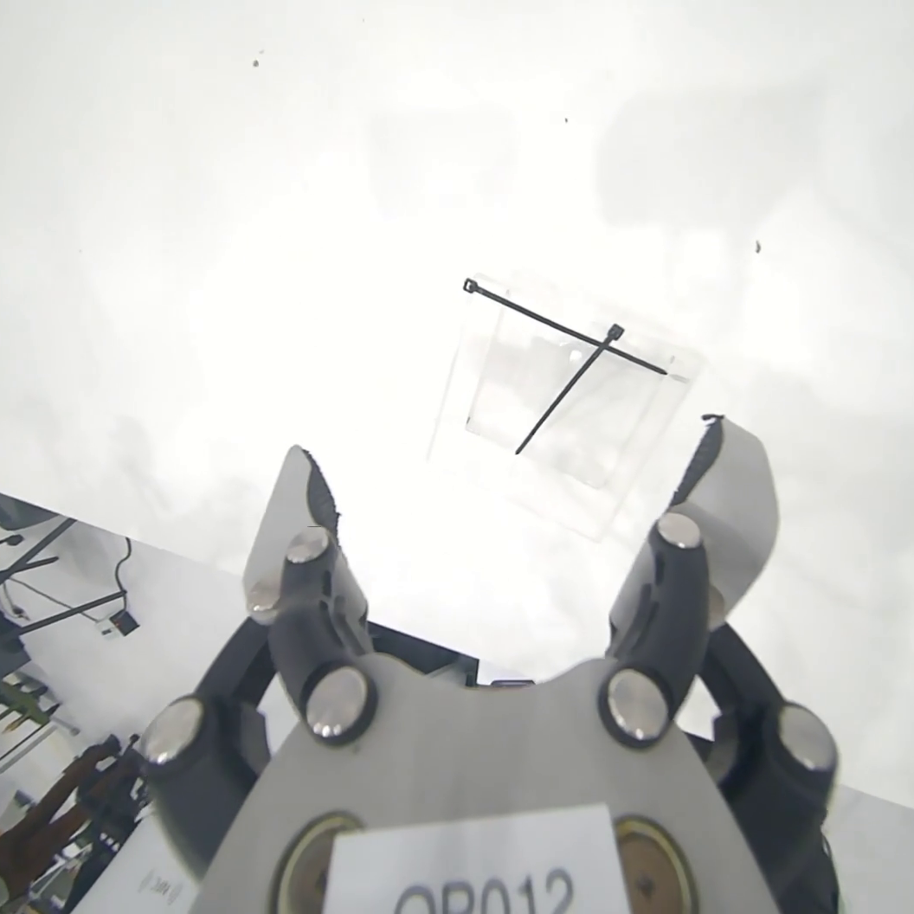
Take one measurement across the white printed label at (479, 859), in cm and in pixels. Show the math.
Physical size ≈ 4.1 cm
Edge pixels: (331, 859), (618, 859)
Size in the image = 618 - 331 = 287 px
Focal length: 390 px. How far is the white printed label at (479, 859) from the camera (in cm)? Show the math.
Distance = focal length * physical size / size in the image = 390 * 4.1 / 287 = 5.6 cm
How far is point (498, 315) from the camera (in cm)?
19.5
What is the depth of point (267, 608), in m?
0.07
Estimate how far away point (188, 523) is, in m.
0.36
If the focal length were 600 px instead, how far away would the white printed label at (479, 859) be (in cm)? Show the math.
Distance = focal length * physical size / size in the image = 600 * 4.1 / 287 = 8.6 cm
